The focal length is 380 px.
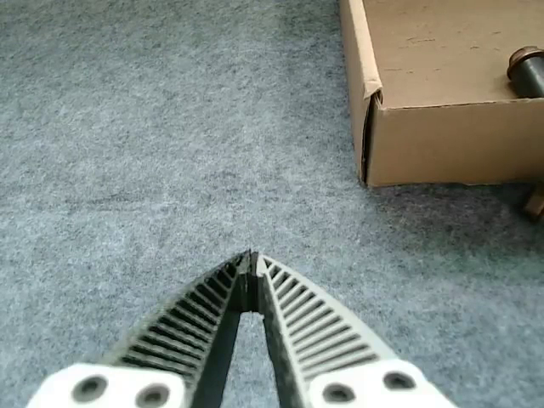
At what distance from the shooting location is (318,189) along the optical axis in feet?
0.662

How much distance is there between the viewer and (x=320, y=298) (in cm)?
10.0

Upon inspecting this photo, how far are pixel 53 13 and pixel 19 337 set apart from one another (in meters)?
0.281

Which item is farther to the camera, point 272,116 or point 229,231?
point 272,116

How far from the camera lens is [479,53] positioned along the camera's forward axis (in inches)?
8.99

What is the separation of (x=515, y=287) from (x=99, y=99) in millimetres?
267

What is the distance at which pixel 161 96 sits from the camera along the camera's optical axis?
0.257 metres

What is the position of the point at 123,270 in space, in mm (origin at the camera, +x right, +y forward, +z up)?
(-76, 196, -34)

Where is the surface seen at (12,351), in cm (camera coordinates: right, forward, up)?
(-12.4, 18.3, -7.1)

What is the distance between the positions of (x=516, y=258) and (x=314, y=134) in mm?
117

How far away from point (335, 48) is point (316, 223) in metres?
0.130

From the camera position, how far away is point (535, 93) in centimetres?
19.3

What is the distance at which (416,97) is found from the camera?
8.60 inches

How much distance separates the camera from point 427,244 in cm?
17.8

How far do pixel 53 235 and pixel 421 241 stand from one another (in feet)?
0.634

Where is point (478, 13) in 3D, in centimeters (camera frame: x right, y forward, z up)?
(13.3, 24.7, 12.2)

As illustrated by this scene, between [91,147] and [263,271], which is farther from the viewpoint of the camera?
[91,147]

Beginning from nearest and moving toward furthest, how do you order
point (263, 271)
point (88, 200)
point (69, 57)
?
point (263, 271)
point (88, 200)
point (69, 57)

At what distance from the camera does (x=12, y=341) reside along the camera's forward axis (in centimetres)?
18.5

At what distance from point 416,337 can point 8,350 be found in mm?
188

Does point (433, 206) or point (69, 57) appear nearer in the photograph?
point (433, 206)

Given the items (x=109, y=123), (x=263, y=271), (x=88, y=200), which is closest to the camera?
(x=263, y=271)

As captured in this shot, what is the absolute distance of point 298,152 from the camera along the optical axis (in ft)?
0.708
